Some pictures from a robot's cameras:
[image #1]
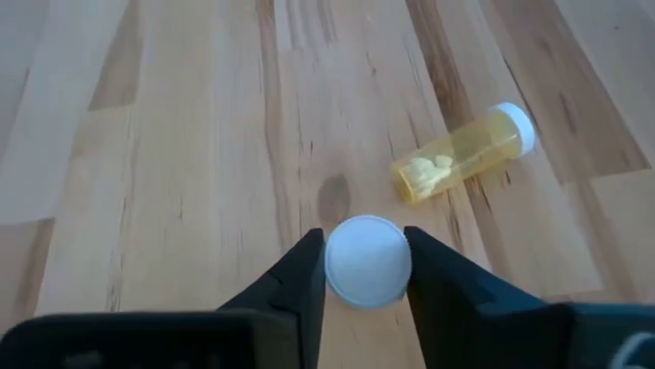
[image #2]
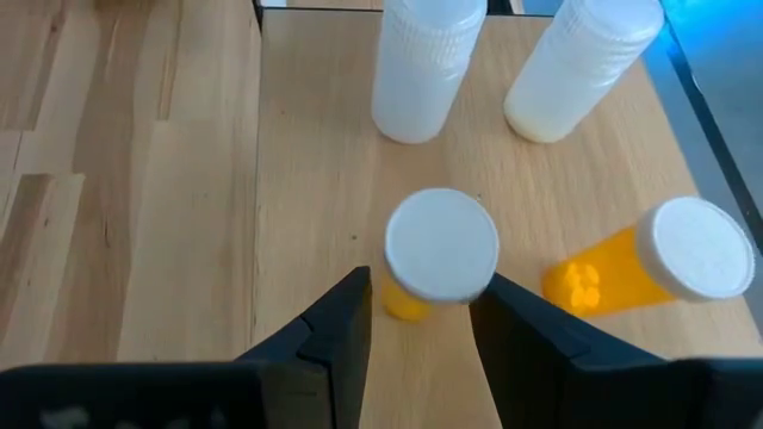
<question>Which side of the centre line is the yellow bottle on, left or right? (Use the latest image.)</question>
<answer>right</answer>
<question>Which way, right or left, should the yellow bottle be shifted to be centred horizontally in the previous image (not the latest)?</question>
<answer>left</answer>
